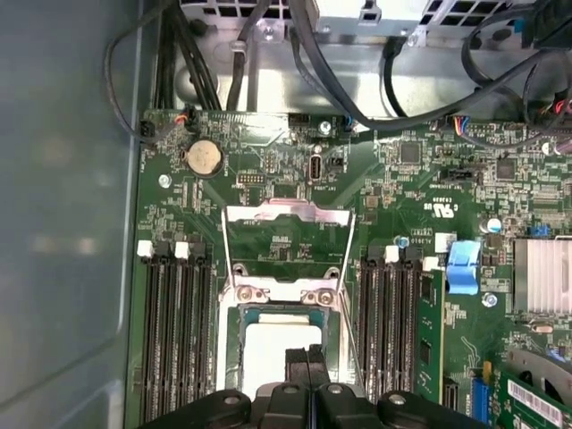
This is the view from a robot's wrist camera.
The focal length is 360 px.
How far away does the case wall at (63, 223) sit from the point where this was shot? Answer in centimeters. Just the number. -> 14.8
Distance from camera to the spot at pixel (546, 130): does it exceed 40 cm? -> nope
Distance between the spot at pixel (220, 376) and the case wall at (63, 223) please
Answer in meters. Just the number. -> 0.119
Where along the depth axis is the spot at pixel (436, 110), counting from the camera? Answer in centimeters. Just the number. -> 20.5
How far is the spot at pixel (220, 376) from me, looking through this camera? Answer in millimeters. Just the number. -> 203
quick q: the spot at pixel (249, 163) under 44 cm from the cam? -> yep
